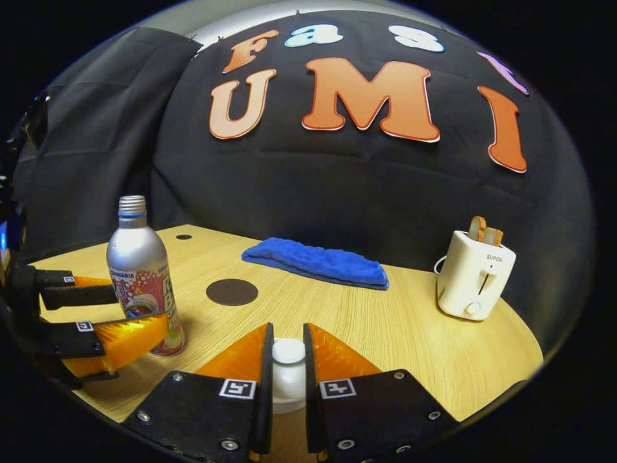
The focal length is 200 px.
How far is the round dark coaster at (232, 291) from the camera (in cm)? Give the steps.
True size ≈ 9.3 cm
Edge pixels: (205, 292), (258, 292)
Apparent size = 258 − 205 = 53 px
Depth = focal length × true size ÷ apparent size = 200 × 9.3 ÷ 53 = 35.1 cm
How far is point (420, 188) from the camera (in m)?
0.39
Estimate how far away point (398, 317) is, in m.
0.28
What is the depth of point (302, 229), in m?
0.56
